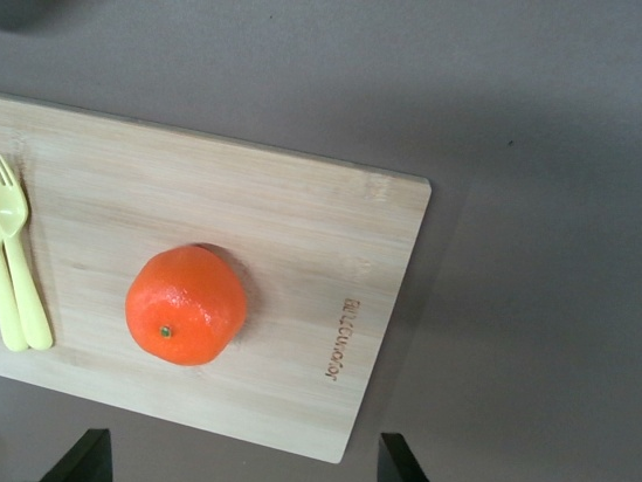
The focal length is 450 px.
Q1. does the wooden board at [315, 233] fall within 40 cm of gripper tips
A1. Yes.

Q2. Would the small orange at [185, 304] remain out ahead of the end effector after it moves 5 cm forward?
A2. Yes.

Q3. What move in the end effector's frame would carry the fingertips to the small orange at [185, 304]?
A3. It's 4.1 cm to the left, 4.2 cm up and 10.4 cm forward in the gripper's frame.

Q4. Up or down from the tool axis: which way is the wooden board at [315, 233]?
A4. Shift up.

